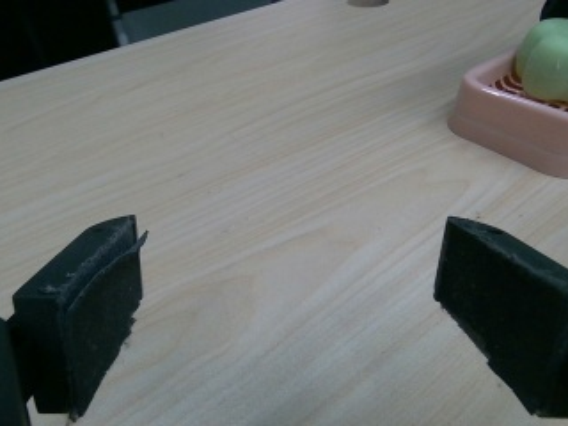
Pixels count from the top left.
Input: What is the distance between the camera and pixel (x=535, y=205)?
Output: 20.8 cm.
Input: How do pixel (x=437, y=18) and pixel (x=267, y=213) compare, which is closer to the camera?
Output: Closer: pixel (x=267, y=213)
Input: depth of pixel (x=34, y=41)
Output: Depth: 96.6 cm.
Input: Seen from the camera, which is farther off, pixel (x=157, y=247) or pixel (x=22, y=300)?
Output: Pixel (x=157, y=247), it's more distant.
Input: How far is pixel (x=84, y=295) from me, looking through this camera?
Output: Around 6.6 cm.
